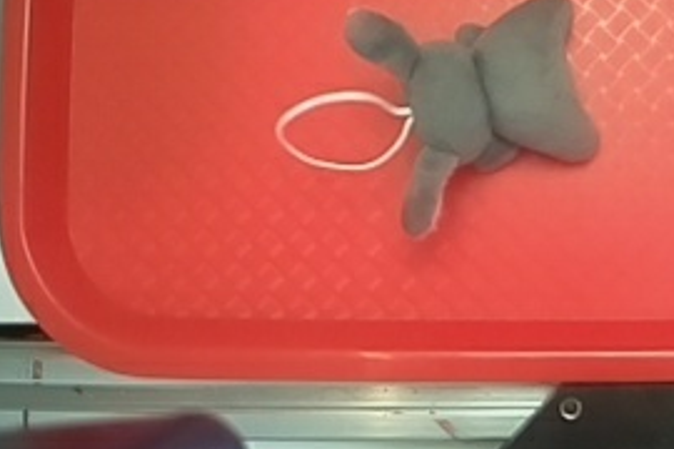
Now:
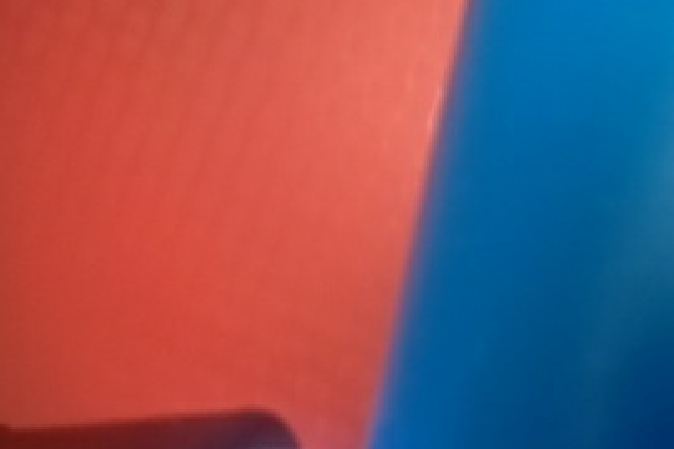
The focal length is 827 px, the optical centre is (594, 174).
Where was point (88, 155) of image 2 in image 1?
out of view
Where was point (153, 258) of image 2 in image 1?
out of view
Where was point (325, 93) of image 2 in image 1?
out of view
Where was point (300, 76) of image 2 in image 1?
out of view
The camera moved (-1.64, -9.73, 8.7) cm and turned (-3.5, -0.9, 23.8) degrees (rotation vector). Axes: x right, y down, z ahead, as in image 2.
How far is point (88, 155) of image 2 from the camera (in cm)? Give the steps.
Match in image 1: out of view, so can't triangulate
Depth ≈ 20.1 cm
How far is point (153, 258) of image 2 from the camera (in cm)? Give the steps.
Match in image 1: out of view, so can't triangulate
Depth ≈ 20.2 cm
